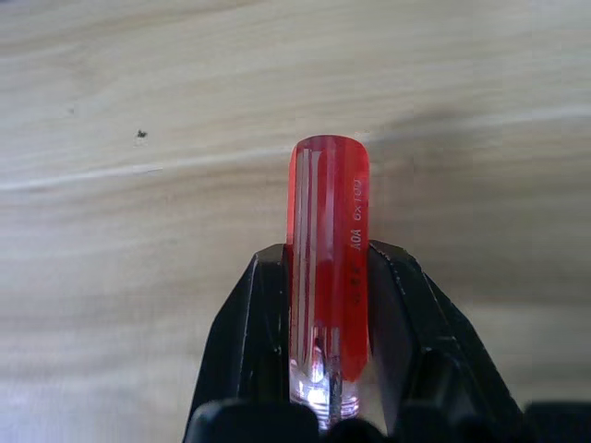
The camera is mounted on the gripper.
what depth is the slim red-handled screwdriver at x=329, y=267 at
Somewhere near 9.3 centimeters.
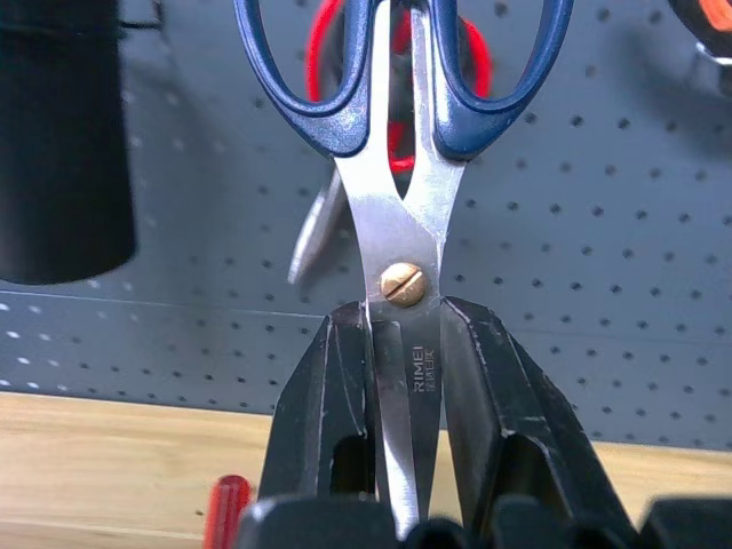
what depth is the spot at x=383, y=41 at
Somewhere near 9.1 centimeters.
